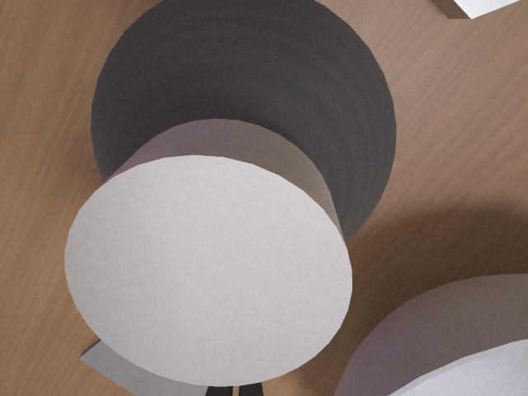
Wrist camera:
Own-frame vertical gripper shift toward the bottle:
up
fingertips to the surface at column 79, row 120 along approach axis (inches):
3.5
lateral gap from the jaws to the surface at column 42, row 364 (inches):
5.7 left
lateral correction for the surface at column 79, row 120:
left
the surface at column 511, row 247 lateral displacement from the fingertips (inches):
5.4 right
